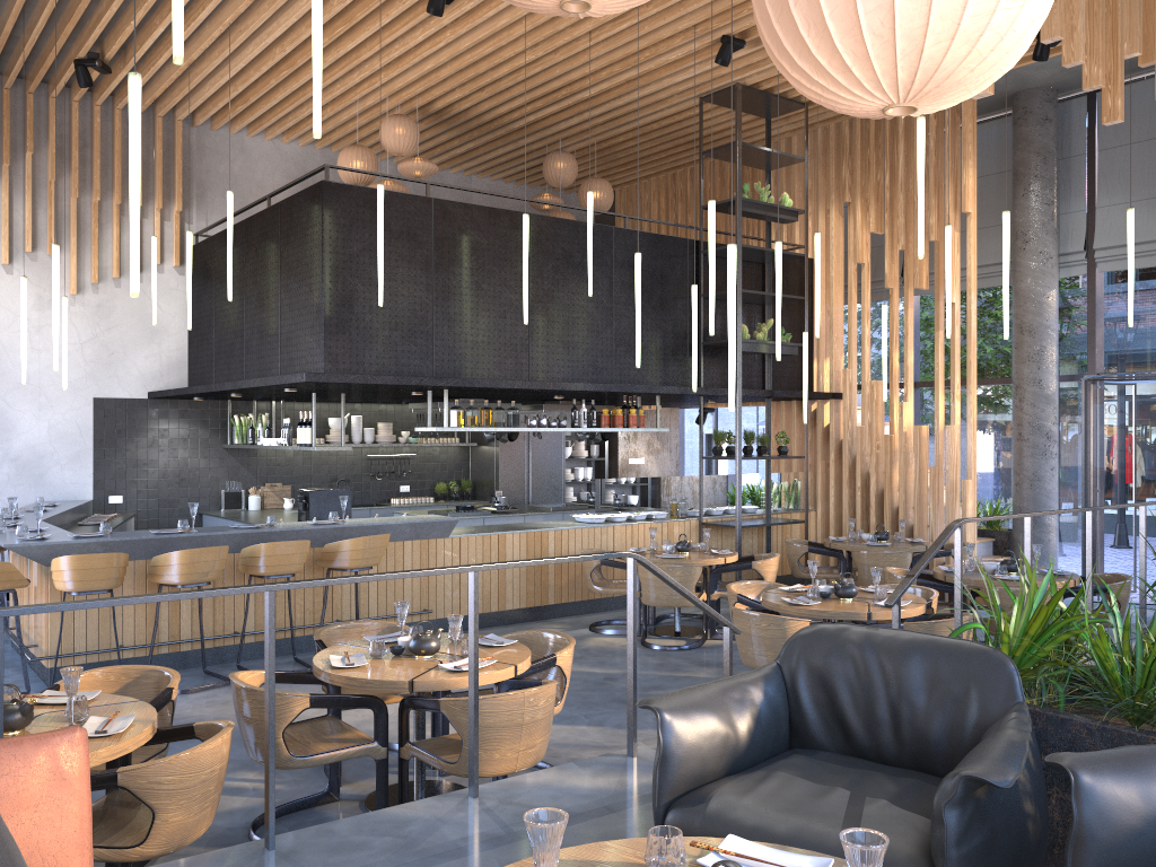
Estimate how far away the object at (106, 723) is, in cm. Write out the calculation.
Edges: (82, 726), (134, 719)
Physical size ≈ 19.9 cm
Apparent size = √((134 - 82)² + (726 - 719)²) = 52 px
Focal length ≈ 1000 px
Distance from the camera = focal length · physical size / apparent size = 1000 · 19.9 / 52 = 382.7 cm
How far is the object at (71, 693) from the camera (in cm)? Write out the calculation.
Edges: (69, 666), (74, 723)
Physical size ≈ 21.9 cm
Apparent size = √((74 - 69)² + (723 - 666)²) = 57 px
Distance from the camera = focal length · physical size / apparent size = 1000 · 21.9 / 57 = 384.2 cm
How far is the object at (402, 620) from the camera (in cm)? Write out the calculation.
Edges: (399, 600), (403, 635)
Physical size ≈ 18.8 cm
Apparent size = √((403 - 399)² + (635 - 600)²) = 35 px
Distance from the camera = focal length · physical size / apparent size = 1000 · 18.8 / 35 = 537.1 cm
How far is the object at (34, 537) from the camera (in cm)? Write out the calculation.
Edges: (18, 538), (51, 536)
Physical size ≈ 24.1 cm
Apparent size = √((51 - 18)² + (538 - 536)²) = 33 px
Distance from the camera = focal length · physical size / apparent size = 1000 · 24.1 / 33 = 730.3 cm
